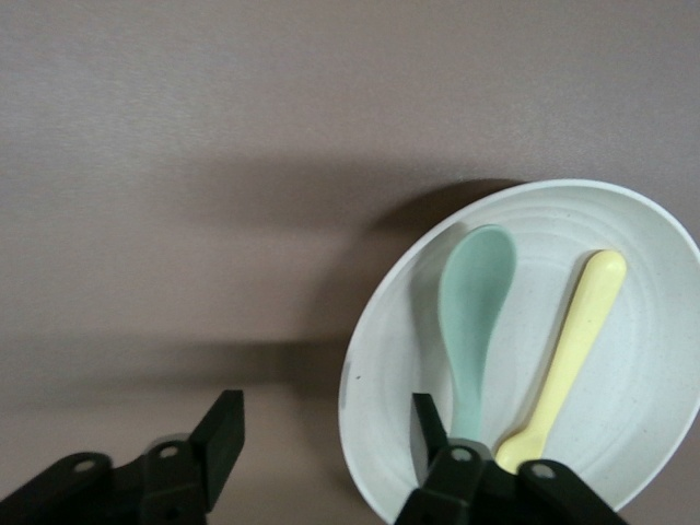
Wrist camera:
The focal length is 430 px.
Of pixel <6, 221> and the plate at <383, 383>, the shallower in depth is pixel <6, 221>.
Along the camera's viewing axis, the spoon at <473, 317> is 19.8cm out.
The fork at <569, 356> sits 22.0cm from the camera.
In camera coordinates, pixel <423, 372> has a depth of 21.8cm.
Measured from the camera, pixel <551, 293> is 21.9cm away.
Comparing pixel <128, 43> with pixel <441, 211>, the nearer to the camera is pixel <128, 43>.
